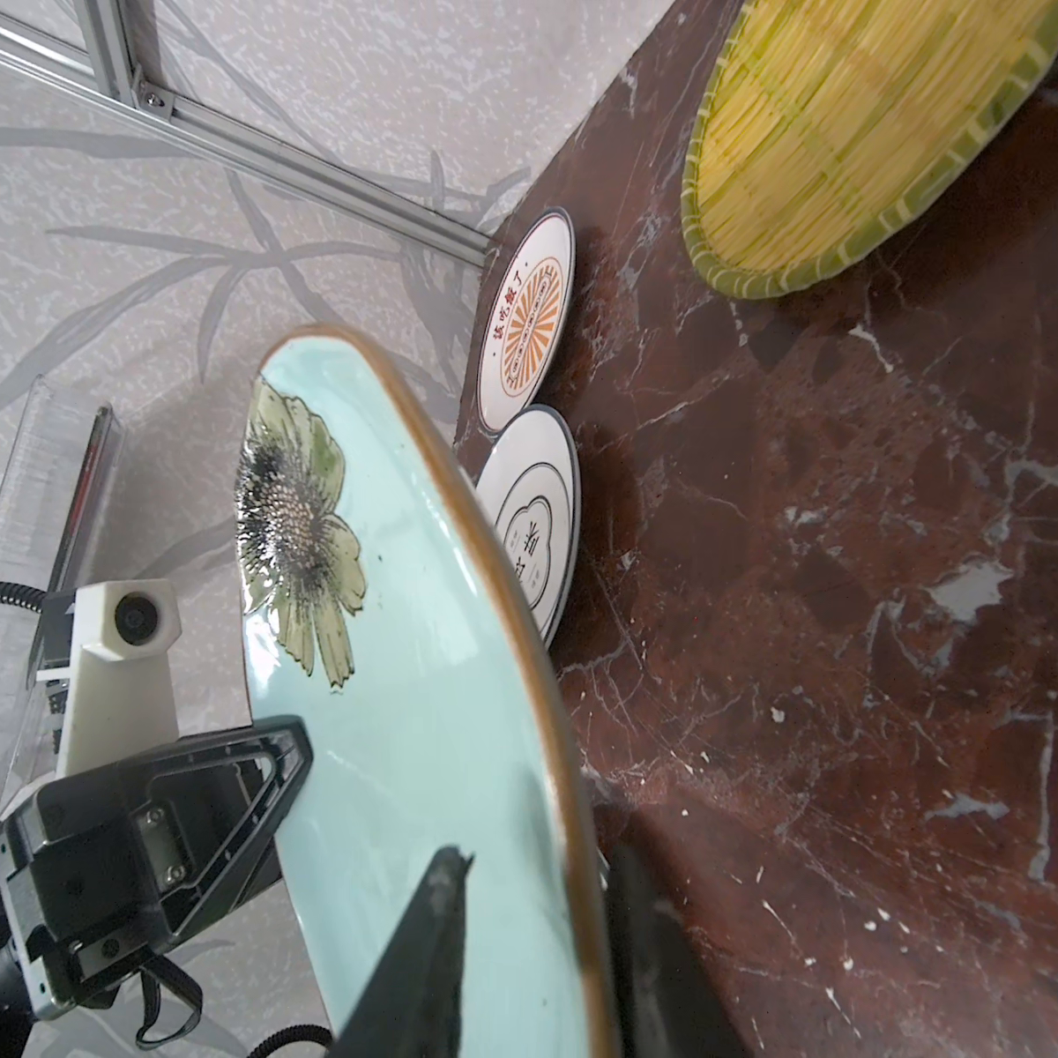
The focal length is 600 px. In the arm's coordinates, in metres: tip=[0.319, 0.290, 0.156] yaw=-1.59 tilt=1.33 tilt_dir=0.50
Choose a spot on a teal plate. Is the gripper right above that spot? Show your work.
Teal plate: pixel (393, 644)
Going straight down, the gripper lands at: (1031, 884)
Gap right in the picture ≈ -0.046 m
Gap up in the picture ≈ 0.049 m
Picture right, in the arm's axes = (cos(yaw), sin(yaw)) = (cos(-1.59), sin(-1.59)) = (-0.019, -1.000)
Picture up, in the arm's axes = (-sin(yaw), cos(yaw)) = (1.000, -0.019)
Move = gap right × picture right + gap up × picture up = -0.046 × (-0.019, -1.000) + 0.049 × (1.000, -0.019) = (0.050, 0.045) m
Target = tip + move = (0.319, 0.290) + (0.050, 0.045) = (0.369, 0.335) m
Length of the move = √(0.050² + 0.045²) = 0.067 m
Lined up (within 0.02 m)? 0.067 ≥ 0.02, so no
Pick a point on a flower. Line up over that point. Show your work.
Flower: pixel (299, 548)
Going straight down, the gripper lands at: (1031, 884)
Gap right in the picture ≈ -0.081 m
Gap up in the picture ≈ 0.087 m
Picture right, in the arm's axes = (cos(yaw), sin(yaw)) = (cos(-1.59), sin(-1.59)) = (-0.019, -1.000)
Picture up, in the arm's axes = (-sin(yaw), cos(yaw)) = (1.000, -0.019)
Move = gap right × picture right + gap up × picture up = -0.081 × (-0.019, -1.000) + 0.087 × (1.000, -0.019) = (0.089, 0.079) m
Target = tip + move = (0.319, 0.290) + (0.089, 0.079) = (0.408, 0.369) m
Length of the move = √(0.089² + 0.079²) = 0.119 m
Lined up to begin with (within 0.02 m)? 0.119 ≥ 0.02, so no
